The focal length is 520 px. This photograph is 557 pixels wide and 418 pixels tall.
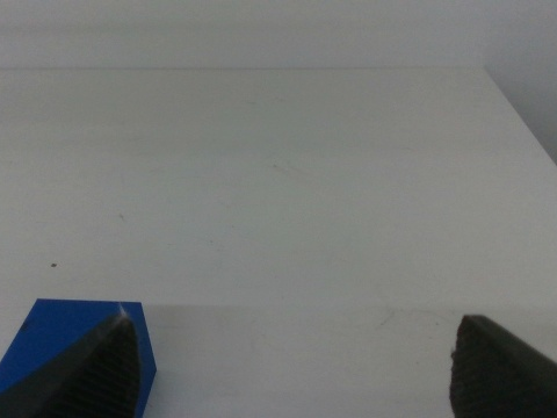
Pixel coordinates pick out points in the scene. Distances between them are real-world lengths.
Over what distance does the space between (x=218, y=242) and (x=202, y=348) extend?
93mm

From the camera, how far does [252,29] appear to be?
1.965 feet

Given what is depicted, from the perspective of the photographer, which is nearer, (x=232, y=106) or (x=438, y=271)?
(x=438, y=271)

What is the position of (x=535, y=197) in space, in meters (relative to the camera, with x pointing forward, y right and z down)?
(0.405, 0.195, -0.008)

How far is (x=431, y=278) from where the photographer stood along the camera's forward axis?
13.22 inches

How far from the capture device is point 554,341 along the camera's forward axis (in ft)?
0.962

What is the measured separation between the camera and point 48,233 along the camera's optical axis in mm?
373

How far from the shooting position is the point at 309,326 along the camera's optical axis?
304 millimetres

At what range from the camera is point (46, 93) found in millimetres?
566

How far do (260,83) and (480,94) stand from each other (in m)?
0.238

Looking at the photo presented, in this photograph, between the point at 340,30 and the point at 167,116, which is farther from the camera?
the point at 340,30

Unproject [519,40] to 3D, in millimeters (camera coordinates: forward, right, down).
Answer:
(606, 274, -192)

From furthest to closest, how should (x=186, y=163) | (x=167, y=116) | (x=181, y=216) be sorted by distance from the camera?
1. (x=167, y=116)
2. (x=186, y=163)
3. (x=181, y=216)

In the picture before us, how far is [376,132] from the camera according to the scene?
49.5 cm

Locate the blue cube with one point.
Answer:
(62, 341)

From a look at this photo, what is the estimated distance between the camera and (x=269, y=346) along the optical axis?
0.292 meters

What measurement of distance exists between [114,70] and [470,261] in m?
0.463

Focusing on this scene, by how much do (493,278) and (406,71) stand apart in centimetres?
35.3
